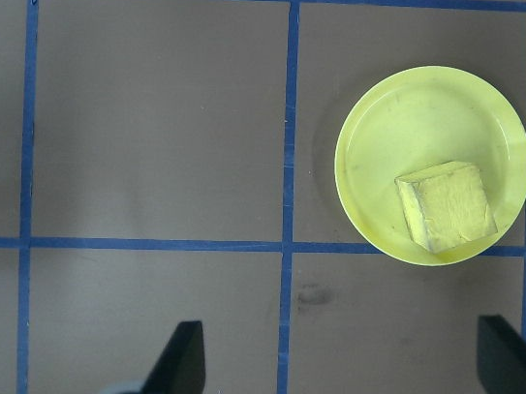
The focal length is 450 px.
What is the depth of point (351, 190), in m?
0.42
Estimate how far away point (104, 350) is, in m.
0.42
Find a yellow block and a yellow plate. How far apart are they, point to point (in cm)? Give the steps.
Yellow block: at (446, 204), depth ≈ 37.1 cm
Yellow plate: at (379, 141), depth ≈ 42.6 cm
Gap in the image plane ≈ 7.1 cm
Depth gap = 42.6 − 37.1 = 5.5 cm
Total distance = √(gap in the image plane² + depth gap²) = √(7.1² + 5.5²) = 9.0 cm
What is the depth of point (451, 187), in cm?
37.1
